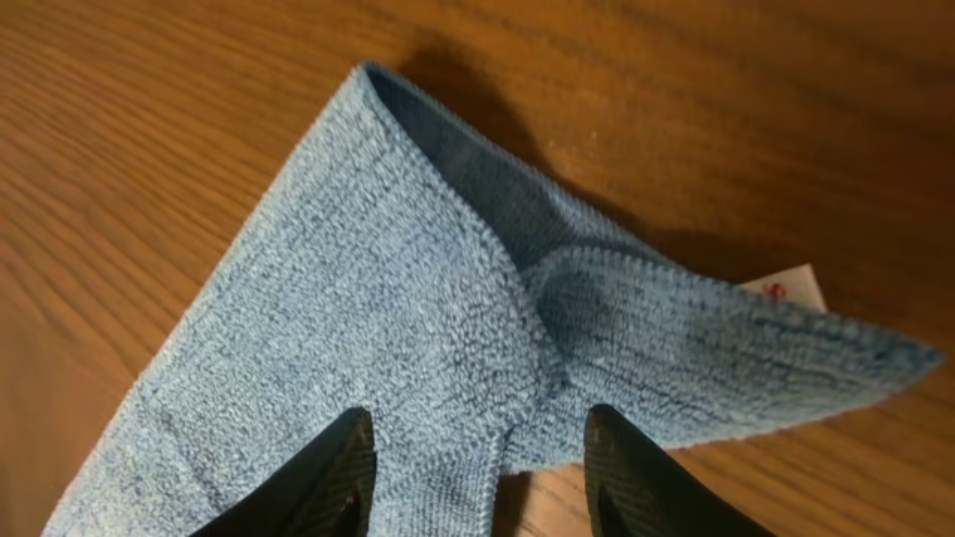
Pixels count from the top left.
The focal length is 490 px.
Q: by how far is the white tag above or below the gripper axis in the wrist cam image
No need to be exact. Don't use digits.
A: Up two centimetres
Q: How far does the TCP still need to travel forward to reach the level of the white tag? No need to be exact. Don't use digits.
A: Three centimetres
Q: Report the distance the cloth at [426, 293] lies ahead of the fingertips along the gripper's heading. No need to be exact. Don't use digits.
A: Five centimetres
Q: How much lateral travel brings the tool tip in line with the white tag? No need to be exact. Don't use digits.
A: Right eight centimetres
